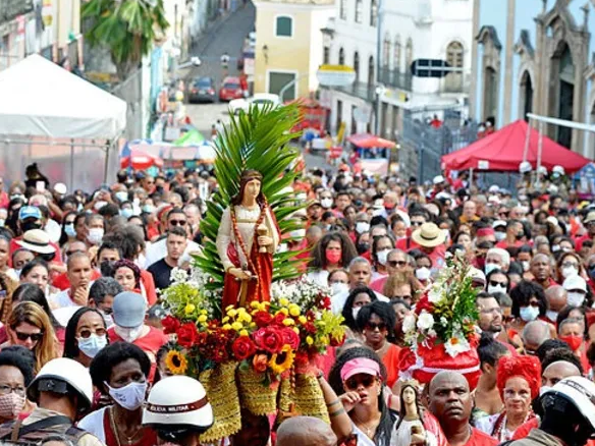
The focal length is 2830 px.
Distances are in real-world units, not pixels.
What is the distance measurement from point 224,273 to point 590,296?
10657mm

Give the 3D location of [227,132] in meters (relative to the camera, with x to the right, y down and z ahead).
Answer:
(-0.37, -0.48, 15.19)

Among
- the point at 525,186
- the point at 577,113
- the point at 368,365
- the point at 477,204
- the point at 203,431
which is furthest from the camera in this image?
the point at 577,113

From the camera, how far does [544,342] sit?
677 inches

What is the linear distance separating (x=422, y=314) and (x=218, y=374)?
81.5 inches

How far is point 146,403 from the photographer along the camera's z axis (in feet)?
41.2

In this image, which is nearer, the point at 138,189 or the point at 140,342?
the point at 140,342

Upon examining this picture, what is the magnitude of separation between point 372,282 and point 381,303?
5.60 m

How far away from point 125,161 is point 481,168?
40.9 feet

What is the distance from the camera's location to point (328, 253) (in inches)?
950

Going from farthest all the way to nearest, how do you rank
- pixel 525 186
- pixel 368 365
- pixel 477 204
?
pixel 525 186 > pixel 477 204 > pixel 368 365

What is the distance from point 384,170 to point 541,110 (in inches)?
366

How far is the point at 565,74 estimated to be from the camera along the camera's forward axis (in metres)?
70.1

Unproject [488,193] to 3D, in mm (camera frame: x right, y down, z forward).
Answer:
(3266, -496, 48407)

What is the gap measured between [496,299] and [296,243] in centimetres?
205

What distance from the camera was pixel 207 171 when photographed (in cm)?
5564

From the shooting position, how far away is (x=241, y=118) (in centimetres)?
1514

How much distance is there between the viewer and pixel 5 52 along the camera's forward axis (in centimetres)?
6547

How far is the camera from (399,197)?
143ft

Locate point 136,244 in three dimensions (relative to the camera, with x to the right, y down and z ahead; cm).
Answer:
(-141, 19, 2475)

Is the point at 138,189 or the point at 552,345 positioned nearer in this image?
the point at 552,345

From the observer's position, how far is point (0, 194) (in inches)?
1403
